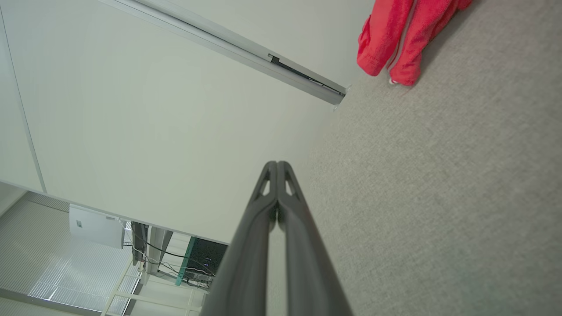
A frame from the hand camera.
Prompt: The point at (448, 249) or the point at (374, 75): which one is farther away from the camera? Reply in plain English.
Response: I think the point at (374, 75).

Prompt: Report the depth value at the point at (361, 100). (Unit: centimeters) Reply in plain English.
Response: Roughly 32.4 centimetres from the viewpoint.

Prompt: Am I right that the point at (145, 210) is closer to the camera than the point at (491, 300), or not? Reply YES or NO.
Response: NO

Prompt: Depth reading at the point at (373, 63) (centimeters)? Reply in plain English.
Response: Looks like 23.7 centimetres.

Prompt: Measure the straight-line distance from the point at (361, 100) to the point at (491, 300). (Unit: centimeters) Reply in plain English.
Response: That's roughly 26.8 centimetres.

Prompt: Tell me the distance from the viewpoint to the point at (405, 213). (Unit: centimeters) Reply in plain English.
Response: Its depth is about 17.9 centimetres.

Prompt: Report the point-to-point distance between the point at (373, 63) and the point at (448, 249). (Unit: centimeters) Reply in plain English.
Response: 19.1 centimetres or so.

